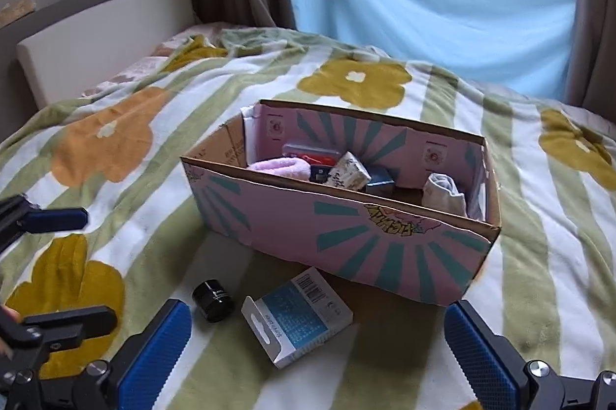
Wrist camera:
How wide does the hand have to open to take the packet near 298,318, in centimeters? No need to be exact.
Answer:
9
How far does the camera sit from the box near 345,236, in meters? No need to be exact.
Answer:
0.27
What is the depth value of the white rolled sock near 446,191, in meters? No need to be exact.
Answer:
0.30
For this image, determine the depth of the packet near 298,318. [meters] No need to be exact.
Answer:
0.27
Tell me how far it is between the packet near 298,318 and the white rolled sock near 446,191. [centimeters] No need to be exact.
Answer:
20
